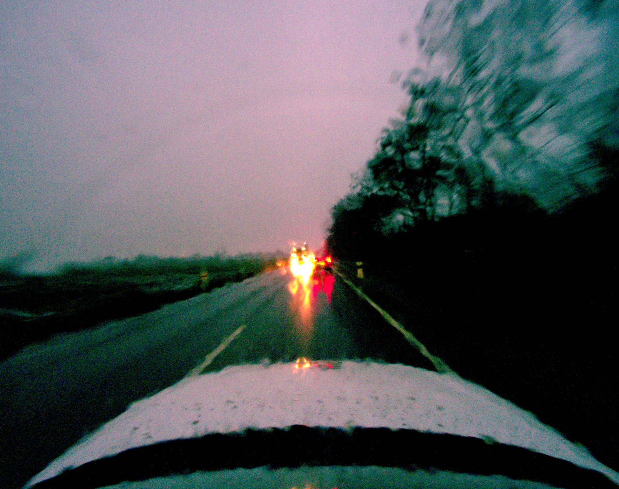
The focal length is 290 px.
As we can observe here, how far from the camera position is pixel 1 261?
7.96 metres

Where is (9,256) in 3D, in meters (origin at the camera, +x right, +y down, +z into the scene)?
(-8.32, 0.36, 8.07)

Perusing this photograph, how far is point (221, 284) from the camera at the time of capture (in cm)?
1753

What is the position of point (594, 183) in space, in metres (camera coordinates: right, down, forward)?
(11.38, -2.40, 11.24)

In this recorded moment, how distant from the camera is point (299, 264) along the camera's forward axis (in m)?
56.6

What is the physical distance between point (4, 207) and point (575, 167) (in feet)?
70.3

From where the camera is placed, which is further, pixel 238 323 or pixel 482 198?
pixel 482 198

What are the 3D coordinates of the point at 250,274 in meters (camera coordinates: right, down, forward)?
(-5.65, 2.82, 27.51)

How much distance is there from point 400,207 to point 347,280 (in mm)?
10133

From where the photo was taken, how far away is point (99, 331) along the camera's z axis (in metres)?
6.65

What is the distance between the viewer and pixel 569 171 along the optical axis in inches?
465

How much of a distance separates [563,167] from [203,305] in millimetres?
17645

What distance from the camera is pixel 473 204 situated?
41.6ft

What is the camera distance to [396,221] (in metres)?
34.8

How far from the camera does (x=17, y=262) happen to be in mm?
8159

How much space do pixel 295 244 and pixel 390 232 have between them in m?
31.3

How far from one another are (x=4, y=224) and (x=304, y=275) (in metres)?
17.1

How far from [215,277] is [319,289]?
803 cm

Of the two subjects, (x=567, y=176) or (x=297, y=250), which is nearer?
(x=567, y=176)

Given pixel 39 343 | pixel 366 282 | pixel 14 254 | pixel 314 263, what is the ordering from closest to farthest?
pixel 39 343 < pixel 14 254 < pixel 366 282 < pixel 314 263

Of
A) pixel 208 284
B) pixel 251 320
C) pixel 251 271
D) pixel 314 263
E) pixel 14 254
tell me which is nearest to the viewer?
pixel 251 320

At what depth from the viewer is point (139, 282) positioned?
38339 millimetres

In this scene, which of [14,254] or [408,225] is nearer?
[14,254]
